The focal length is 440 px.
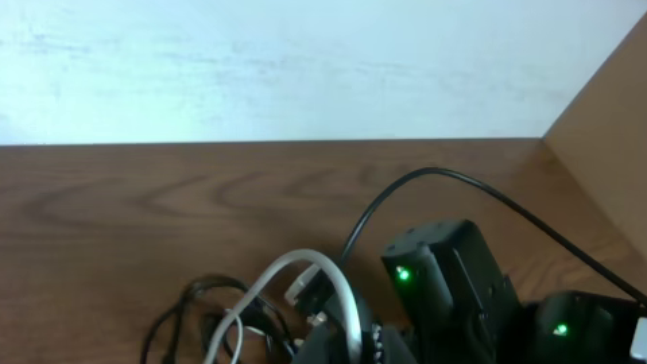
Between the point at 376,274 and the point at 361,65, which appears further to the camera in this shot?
the point at 361,65

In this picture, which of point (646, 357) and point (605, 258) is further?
point (605, 258)

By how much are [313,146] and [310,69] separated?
0.474ft

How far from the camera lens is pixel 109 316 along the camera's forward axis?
45.6cm

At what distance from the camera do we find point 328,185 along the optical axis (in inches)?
26.92

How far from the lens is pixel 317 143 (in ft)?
2.439

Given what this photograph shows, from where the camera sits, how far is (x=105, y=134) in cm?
59.4

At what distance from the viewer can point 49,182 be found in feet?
1.767

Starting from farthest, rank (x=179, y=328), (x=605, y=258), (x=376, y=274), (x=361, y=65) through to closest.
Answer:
1. (x=605, y=258)
2. (x=361, y=65)
3. (x=376, y=274)
4. (x=179, y=328)

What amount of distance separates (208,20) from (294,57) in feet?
0.413

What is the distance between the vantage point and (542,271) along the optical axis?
70.7cm

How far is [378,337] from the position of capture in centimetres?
8.5

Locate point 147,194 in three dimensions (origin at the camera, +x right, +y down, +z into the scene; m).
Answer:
(-0.221, 0.017, 0.569)

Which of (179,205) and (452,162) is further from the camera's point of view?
(452,162)

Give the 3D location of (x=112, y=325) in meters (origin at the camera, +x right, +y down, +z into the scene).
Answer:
(-0.212, 0.145, 0.450)

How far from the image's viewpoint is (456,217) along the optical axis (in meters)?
0.731

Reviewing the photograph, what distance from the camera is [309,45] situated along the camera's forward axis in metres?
0.600

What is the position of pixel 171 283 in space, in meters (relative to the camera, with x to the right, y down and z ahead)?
(-0.169, 0.114, 0.499)

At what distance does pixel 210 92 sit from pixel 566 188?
0.758m

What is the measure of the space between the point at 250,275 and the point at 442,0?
1.517 ft

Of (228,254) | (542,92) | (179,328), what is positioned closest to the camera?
(179,328)

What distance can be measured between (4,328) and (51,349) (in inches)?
1.86

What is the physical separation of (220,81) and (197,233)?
7.96 inches
